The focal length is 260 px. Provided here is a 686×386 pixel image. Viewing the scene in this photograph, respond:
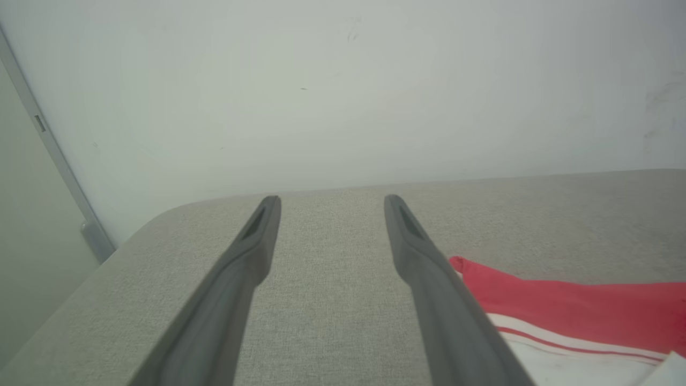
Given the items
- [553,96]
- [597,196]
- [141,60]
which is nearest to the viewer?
[597,196]

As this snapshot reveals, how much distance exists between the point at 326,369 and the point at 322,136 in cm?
47.4

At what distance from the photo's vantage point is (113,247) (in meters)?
0.73

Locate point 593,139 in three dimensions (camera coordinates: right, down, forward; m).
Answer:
(0.610, -0.108, 0.625)

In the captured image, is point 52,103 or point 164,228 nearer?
point 164,228

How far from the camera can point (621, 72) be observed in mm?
557

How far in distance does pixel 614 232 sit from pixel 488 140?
352mm

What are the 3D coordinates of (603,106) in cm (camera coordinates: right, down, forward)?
(60.4, -18.0, 58.9)

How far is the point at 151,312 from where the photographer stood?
260 millimetres

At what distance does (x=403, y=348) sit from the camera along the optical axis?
0.686 ft

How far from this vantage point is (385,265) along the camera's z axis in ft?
0.95

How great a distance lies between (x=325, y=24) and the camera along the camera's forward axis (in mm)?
504

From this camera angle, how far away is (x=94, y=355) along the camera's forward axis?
0.735 feet

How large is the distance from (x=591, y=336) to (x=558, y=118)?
0.56 metres

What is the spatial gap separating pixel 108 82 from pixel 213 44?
24.8cm

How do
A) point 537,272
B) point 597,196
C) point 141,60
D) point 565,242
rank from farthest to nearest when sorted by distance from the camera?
point 141,60
point 597,196
point 565,242
point 537,272

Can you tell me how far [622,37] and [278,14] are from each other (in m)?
0.72

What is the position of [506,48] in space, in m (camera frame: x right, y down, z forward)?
(0.333, -0.277, 0.531)

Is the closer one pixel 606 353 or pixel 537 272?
pixel 606 353

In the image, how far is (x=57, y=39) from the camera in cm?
48.9

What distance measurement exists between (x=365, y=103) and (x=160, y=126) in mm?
460

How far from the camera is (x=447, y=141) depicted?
616 millimetres

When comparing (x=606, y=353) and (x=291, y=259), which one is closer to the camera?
(x=606, y=353)
